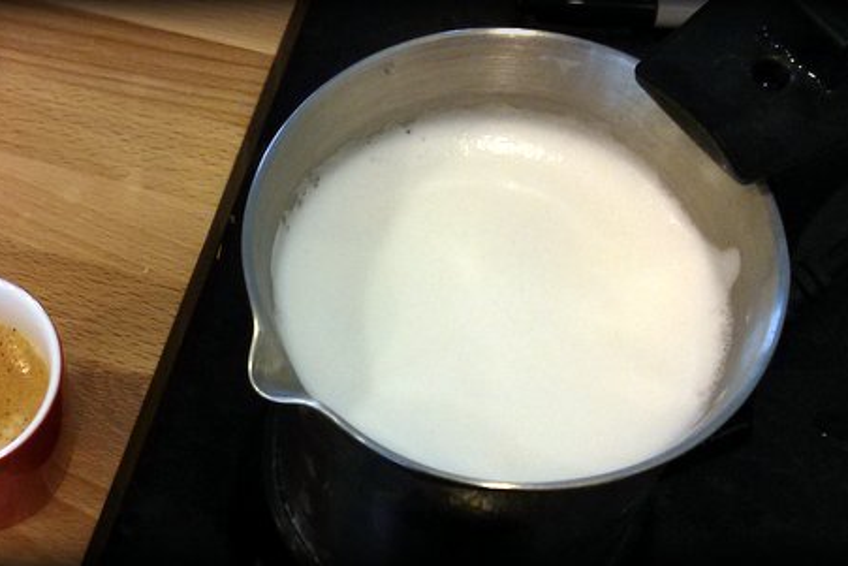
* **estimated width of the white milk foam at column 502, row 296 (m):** 0.130
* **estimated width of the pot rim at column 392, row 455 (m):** 0.137
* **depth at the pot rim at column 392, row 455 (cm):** 44.9
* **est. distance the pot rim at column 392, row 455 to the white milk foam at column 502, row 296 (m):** 0.090
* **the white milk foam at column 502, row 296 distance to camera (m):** 0.521
